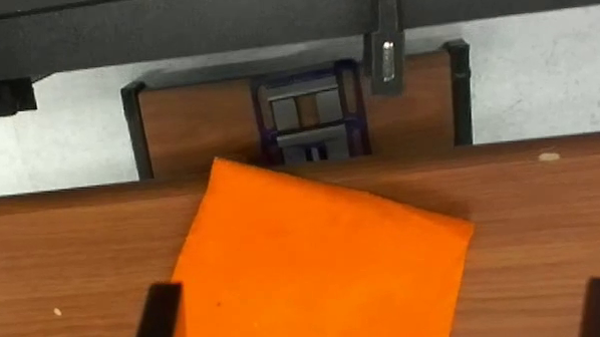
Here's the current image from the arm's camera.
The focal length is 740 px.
depth at pixel 21,165 (centimeters)	121.9
pixel 566,29 z-depth (centimeters)	109.8
estimated 3D distance, pixel 85,147 to pixel 566,29 (centimeters)	75.6
